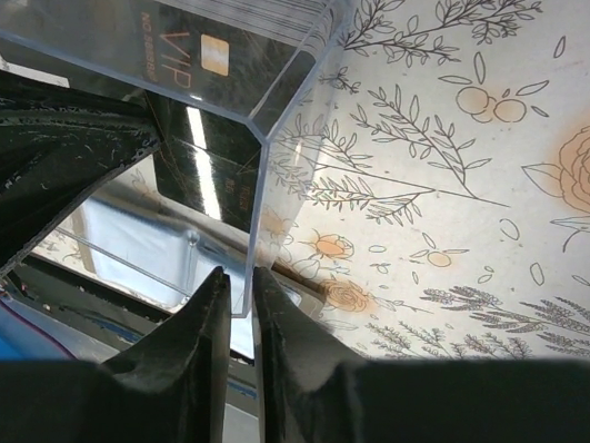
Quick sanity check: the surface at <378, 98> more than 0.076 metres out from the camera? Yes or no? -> yes
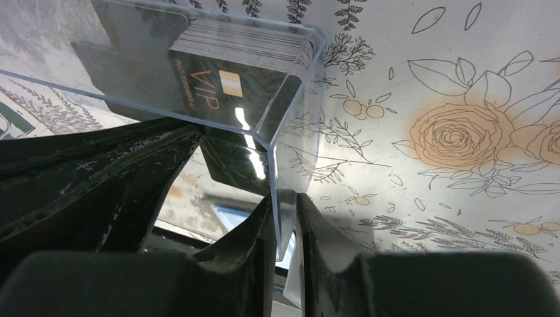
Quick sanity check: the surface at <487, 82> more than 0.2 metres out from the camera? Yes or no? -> no
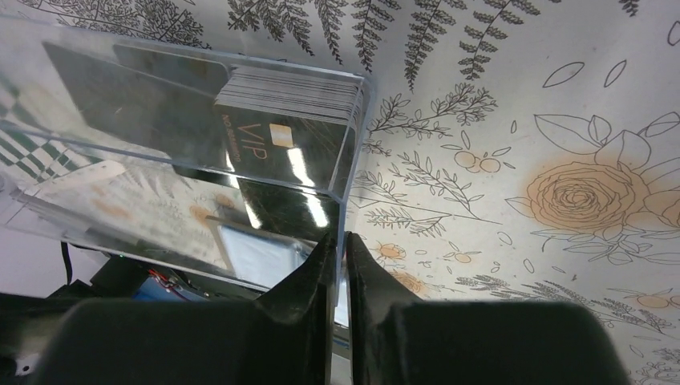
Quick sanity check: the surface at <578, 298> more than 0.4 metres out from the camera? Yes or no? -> no
